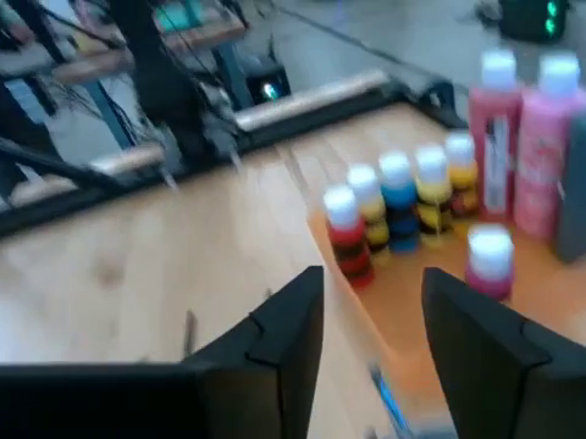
[request] Would lifting the white cap at pixel <490, 239> straight up in the picture leave it on the right side of the image? Answer in JSON.
[reply] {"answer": "yes"}
[request] Would a small move of the gripper to the camera's left take it farther from the white cap at pixel <490, 239>? Answer in JSON.
[reply] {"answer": "yes"}
